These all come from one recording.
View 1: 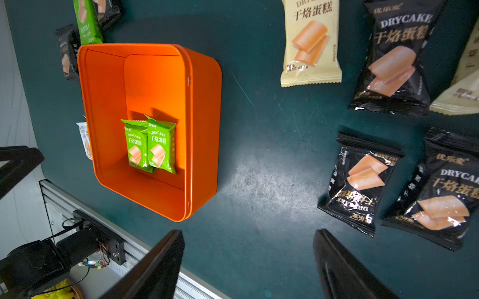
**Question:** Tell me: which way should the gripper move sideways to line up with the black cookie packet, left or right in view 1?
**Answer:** Right

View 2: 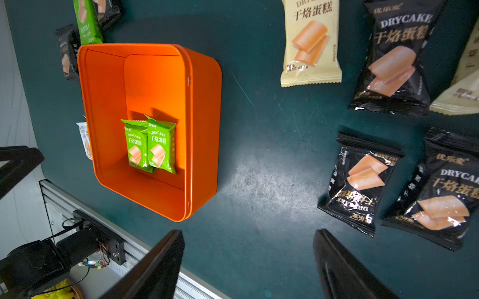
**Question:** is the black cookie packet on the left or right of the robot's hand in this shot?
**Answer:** Right

